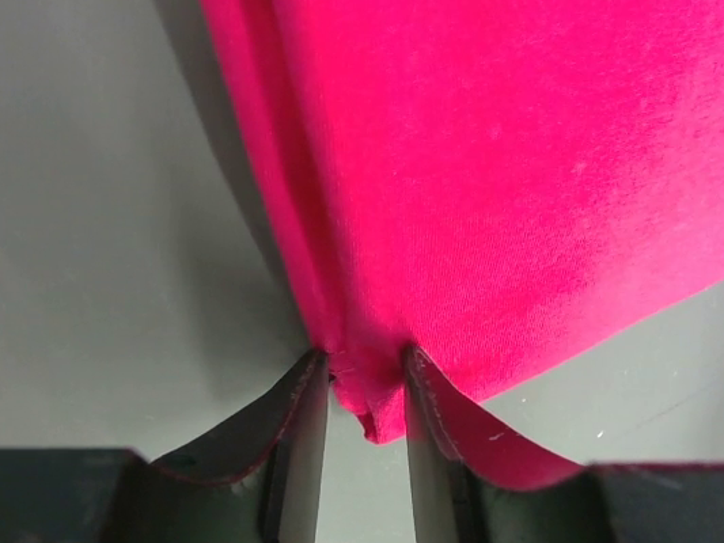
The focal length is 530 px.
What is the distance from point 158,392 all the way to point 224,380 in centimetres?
1.7

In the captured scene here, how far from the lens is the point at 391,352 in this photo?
148mm

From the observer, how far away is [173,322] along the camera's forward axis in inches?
4.91

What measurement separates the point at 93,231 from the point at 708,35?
0.572 feet

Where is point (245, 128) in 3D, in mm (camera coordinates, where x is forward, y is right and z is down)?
(111, -24, -30)

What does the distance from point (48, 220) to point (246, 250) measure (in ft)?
0.14

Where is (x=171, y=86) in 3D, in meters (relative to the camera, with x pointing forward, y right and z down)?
(0.105, -0.037, -0.036)

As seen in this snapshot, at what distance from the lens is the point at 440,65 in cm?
12.2

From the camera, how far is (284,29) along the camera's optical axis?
103mm

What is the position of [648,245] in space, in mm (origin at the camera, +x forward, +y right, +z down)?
(187, 101, -9)

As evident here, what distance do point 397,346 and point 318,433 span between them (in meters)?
0.04

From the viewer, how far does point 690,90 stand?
0.16 m

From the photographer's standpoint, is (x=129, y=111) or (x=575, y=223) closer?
(x=129, y=111)

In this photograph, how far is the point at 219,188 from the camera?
0.383 ft

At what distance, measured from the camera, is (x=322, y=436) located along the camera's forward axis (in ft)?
0.44

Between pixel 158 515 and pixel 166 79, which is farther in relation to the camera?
pixel 166 79

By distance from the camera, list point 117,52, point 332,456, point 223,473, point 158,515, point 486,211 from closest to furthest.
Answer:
1. point 158,515
2. point 223,473
3. point 117,52
4. point 486,211
5. point 332,456

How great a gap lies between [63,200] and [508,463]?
94 mm

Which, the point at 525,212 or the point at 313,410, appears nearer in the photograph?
the point at 313,410

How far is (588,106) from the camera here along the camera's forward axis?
148 millimetres

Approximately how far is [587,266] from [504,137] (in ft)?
0.20

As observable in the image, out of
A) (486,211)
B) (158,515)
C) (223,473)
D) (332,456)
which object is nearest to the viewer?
(158,515)

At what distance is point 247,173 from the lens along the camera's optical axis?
11.8cm
